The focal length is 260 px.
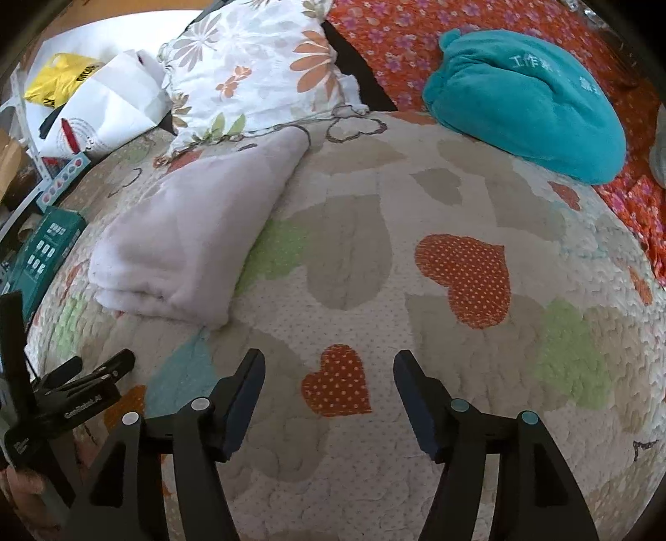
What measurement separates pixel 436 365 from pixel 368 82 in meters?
0.537

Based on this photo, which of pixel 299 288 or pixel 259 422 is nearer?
pixel 259 422

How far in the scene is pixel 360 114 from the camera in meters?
0.379

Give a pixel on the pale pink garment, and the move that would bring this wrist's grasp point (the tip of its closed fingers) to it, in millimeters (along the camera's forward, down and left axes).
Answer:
(200,237), offset (35, -72, 93)

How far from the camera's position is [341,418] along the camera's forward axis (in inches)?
5.09

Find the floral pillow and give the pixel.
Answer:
(258, 70)

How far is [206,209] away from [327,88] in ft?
1.199

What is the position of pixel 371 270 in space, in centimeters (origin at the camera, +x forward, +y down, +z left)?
(19.1, -1.2, -3.2)

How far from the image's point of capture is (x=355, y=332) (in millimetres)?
162

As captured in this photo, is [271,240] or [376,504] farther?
[271,240]

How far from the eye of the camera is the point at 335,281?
0.618ft

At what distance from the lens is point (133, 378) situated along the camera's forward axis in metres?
0.160

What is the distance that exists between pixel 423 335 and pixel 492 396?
2.42 inches

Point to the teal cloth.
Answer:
(524, 99)

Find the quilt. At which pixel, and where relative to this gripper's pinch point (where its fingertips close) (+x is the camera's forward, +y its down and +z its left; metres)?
[458,333], offset (0.022, -0.006, -0.084)

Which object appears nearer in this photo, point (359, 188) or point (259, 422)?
point (259, 422)

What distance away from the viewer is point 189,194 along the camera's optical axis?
217 mm

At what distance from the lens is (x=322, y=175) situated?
278mm

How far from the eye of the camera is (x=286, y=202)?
0.254 metres

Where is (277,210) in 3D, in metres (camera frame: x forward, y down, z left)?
(0.248, -0.077, 0.053)

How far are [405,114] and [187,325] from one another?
48.1 cm
